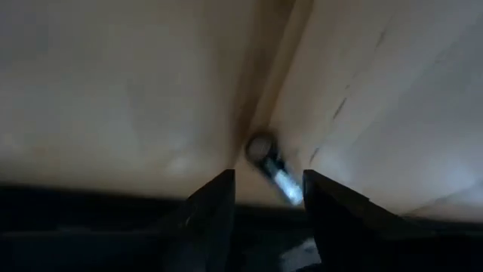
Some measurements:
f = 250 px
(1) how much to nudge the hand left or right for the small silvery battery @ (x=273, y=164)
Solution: 0.003 m to the right.
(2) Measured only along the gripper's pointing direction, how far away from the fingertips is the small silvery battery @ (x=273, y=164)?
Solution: 0.007 m.
